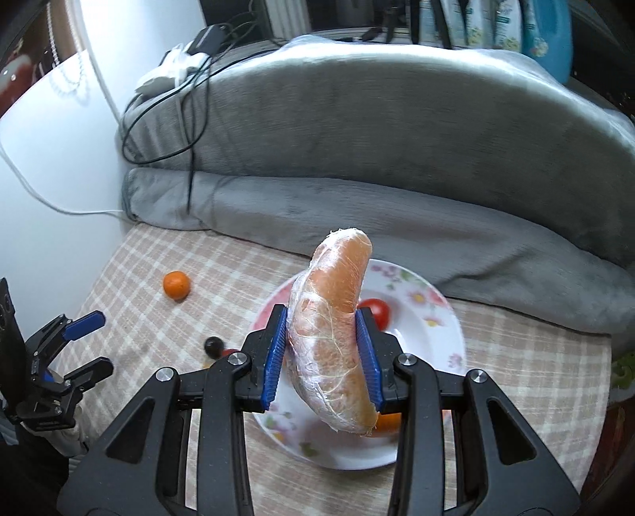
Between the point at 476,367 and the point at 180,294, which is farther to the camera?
the point at 180,294

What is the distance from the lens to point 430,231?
0.201 m

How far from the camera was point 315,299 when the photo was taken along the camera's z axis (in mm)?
106

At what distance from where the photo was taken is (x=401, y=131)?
174mm

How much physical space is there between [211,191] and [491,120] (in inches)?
12.11

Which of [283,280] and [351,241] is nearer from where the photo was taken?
[351,241]

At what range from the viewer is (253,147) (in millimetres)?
250

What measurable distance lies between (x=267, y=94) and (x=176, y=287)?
0.231 metres

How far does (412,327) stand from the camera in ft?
0.626

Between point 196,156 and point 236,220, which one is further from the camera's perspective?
point 196,156

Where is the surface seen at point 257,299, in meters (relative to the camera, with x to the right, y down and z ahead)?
(-0.066, 0.052, 0.253)

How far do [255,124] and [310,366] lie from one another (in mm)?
230

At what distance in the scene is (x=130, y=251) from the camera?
34.8 centimetres

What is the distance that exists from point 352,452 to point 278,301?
14.2 centimetres

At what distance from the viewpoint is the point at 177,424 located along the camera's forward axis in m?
0.051

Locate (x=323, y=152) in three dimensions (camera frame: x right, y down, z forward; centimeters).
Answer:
(0.4, -9.5, 22.3)

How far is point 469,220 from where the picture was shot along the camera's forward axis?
0.599ft
